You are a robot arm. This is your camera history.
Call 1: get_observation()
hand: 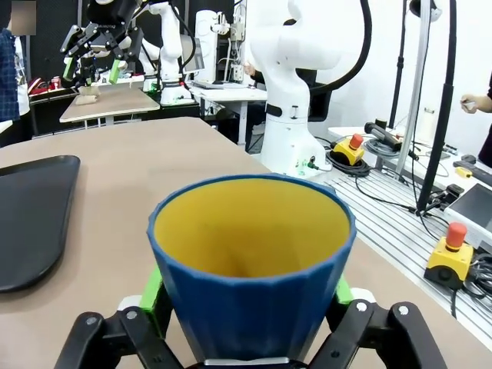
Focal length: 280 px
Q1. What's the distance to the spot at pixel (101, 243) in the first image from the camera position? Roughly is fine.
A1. About 10 inches

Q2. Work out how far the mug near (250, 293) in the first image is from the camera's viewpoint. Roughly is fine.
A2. About 3 inches

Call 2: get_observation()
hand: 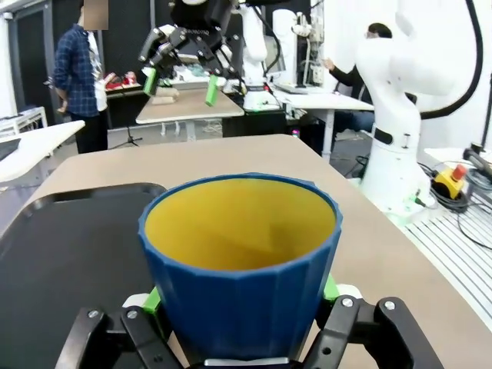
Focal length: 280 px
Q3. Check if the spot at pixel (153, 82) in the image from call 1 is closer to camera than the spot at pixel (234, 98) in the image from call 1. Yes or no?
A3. No

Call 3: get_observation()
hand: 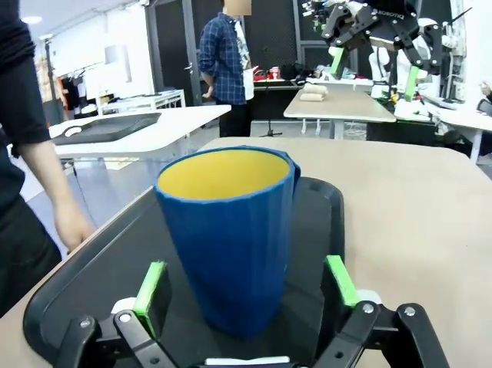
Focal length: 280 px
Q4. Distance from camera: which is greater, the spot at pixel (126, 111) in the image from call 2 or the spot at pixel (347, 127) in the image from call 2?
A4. The spot at pixel (126, 111) in the image from call 2

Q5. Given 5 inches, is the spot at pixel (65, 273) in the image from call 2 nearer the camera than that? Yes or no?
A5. No

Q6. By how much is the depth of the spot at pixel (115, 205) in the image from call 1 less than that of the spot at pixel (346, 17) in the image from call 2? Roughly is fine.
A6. 124 inches

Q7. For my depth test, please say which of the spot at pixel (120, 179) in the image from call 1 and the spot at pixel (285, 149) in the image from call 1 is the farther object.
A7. The spot at pixel (285, 149) in the image from call 1

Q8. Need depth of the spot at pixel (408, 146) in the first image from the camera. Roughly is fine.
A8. About 29 inches

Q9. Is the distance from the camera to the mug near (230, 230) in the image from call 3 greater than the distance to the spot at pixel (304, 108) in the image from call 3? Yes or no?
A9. No

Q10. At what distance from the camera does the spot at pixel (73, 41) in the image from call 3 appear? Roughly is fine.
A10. About 171 inches

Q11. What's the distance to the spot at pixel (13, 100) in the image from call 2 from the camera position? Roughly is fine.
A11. About 138 inches

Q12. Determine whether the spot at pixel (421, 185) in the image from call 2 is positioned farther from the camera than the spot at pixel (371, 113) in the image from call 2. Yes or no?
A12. No

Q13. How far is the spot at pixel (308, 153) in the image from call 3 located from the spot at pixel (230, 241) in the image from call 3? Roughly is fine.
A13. About 17 inches

